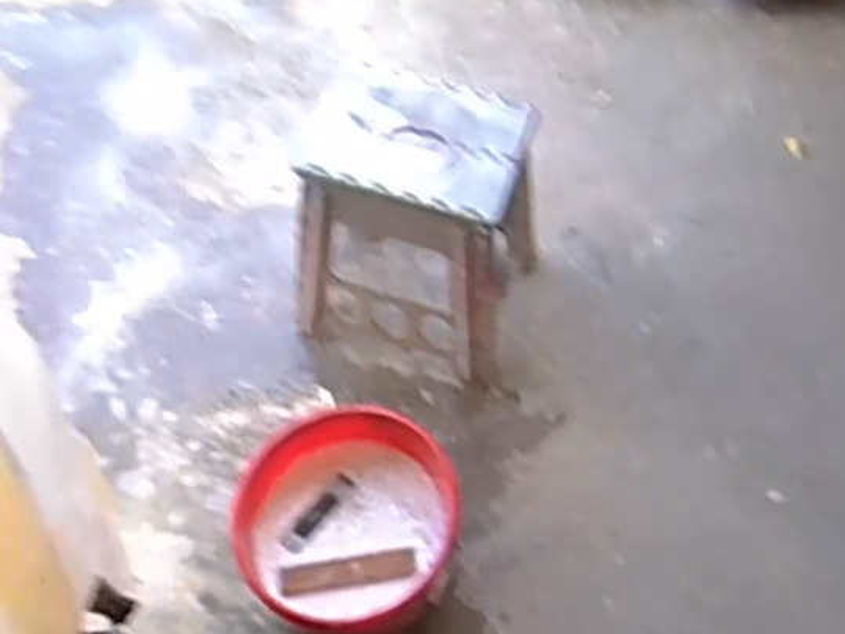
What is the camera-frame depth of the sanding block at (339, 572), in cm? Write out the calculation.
Edges: (278, 584), (416, 561)
Physical span across the line of sight ≈ 16.8 cm
Span in the image = sqrt((416 - 278)^2 + (584 - 561)^2) = 140 px
Focal length ≈ 990 px
Distance from the camera = focal length * physical span / span in the image = 990 * 16.8 / 140 = 118.8 cm
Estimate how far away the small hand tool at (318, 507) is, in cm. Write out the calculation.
Edges: (350, 476), (284, 549)
Physical span across the line of sight ≈ 12.1 cm
Span in the image = sqrt((350 - 284)^2 + (549 - 476)^2) = 98 px
Distance from the camera = focal length * physical span / span in the image = 990 * 12.1 / 98 = 122.2 cm
